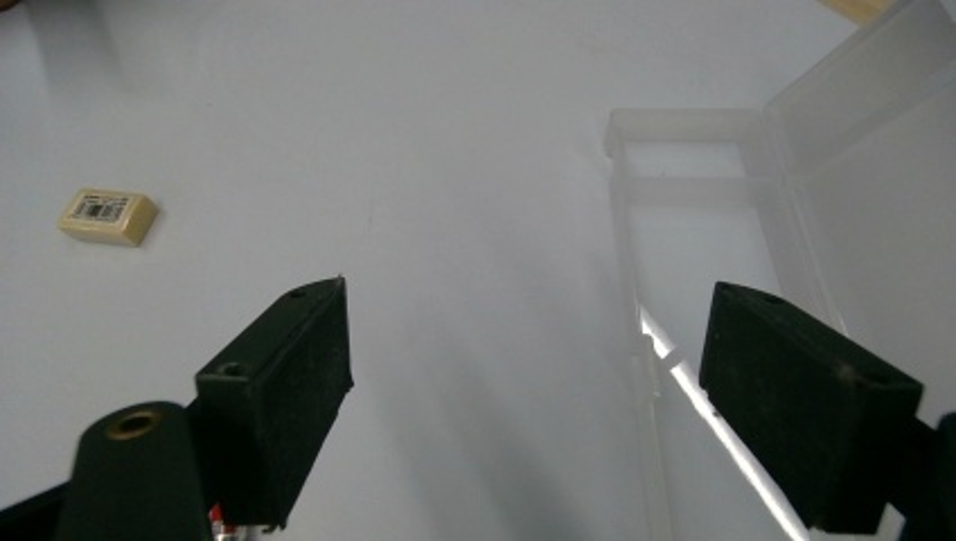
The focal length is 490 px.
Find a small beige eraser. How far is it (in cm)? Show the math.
Location: (107, 217)
Opposite edges: (105, 243), (111, 191)
Apparent size = √((111 - 105)² + (243 - 191)²) = 52 px
Real size ≈ 2.5 cm
Depth = focal length · real size / apparent size = 490 · 2.5 / 52 = 23.6 cm
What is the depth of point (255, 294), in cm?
21.5
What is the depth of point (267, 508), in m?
0.07
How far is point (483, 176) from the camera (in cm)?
24.3
